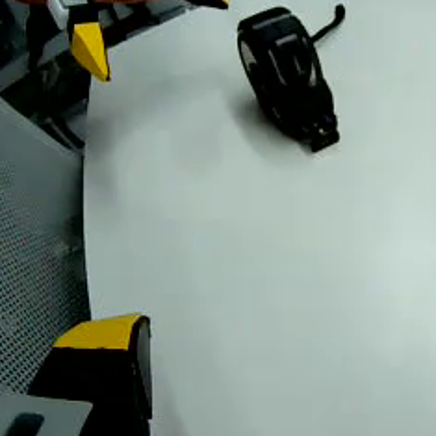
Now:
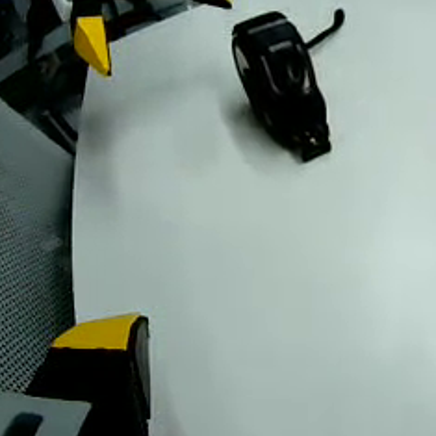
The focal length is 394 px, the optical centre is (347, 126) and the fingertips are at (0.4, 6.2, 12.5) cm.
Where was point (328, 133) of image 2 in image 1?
[336, 123]
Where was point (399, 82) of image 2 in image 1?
[402, 73]
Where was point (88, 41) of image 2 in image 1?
[86, 49]
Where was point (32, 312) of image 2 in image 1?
[46, 313]
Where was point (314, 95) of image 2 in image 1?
[321, 87]
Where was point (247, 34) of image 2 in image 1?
[252, 29]
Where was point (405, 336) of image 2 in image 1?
[409, 334]
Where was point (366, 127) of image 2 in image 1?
[371, 120]
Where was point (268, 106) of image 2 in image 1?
[275, 101]
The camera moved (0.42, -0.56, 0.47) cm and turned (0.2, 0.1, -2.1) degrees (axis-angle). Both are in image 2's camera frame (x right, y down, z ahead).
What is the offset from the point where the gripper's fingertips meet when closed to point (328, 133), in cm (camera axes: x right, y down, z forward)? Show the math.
In image 1: (336, 123)
Lens distortion: small
With the camera's turn undone = (336, 123) rotated by (-0.2, -0.1, 2.1) degrees = (335, 124)
Disparity in y = 124 − 133 = -9 px, too small to triangulate
Estimated depth ≈ 28.5 cm
Right of the camera = (x − centre x) × depth ÷ focal length = (328 − 347) × 28.5 ÷ 394 = -1.4 cm
Down from the camera = (y − centre y) × depth ÷ focal length = (133 − 126) × 28.5 ÷ 394 = 0.5 cm
Offset = (right, down, depth) − fingertips = (-1.4, 0.5, 28.5) − (0.4, 6.2, 12.5) = (-1.8, -5.7, 16.0) cm
Would closing now pinch that exact spot? no
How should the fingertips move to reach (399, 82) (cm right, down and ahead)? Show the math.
In image 1: (402, 73)
Lens distortion: small
With the camera's turn undone = (402, 73) rotated by (-0.2, -0.1, 2.1) degrees = (403, 76)
Disparity in y = 76 − 82 = -6 px, too small to triangulate
Estimated depth ≈ 34.3 cm
Right of the camera = (x − centre x) × depth ÷ focal length = (399 − 347) × 34.3 ÷ 394 = 4.5 cm
Down from the camera = (y − centre y) × depth ÷ focal length = (82 − 126) × 34.3 ÷ 394 = -3.8 cm
Offset = (right, down, depth) − fingertips = (4.5, -3.8, 34.3) − (0.4, 6.2, 12.5) = (4.1, -10.0, 21.8) cm
Would closing now pinch that exact spot? no
